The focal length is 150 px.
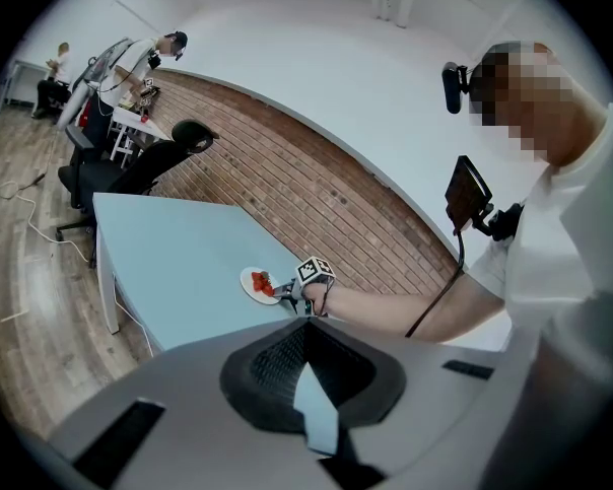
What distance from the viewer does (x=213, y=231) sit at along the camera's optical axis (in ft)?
1.77

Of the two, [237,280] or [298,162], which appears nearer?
[237,280]

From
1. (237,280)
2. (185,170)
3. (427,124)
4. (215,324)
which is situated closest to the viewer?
(215,324)

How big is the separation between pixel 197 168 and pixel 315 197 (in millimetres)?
990

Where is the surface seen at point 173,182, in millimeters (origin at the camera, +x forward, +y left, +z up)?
(1056, 1192, 564)

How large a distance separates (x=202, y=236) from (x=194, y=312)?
293 millimetres

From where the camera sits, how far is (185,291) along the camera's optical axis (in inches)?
11.09

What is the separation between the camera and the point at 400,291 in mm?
876

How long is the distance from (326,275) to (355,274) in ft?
1.89

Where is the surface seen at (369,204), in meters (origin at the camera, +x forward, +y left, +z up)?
(0.840, -0.369, 0.237)

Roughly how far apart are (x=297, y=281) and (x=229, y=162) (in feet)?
3.37

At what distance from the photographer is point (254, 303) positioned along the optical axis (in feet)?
1.34

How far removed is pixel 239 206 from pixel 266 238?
34.5cm

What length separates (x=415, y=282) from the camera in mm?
851

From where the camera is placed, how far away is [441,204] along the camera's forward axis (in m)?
0.64

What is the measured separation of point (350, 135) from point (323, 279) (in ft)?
2.44

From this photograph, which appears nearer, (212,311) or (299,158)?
(212,311)

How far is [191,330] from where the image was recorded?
0.23 metres

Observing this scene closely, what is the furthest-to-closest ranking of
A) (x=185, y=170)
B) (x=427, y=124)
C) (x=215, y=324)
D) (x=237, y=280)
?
(x=185, y=170)
(x=427, y=124)
(x=237, y=280)
(x=215, y=324)

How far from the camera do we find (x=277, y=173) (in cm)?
91.0

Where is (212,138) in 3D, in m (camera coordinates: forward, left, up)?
(0.659, 0.511, 0.582)

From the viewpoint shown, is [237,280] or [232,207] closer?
[237,280]

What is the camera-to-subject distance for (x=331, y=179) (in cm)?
85.9
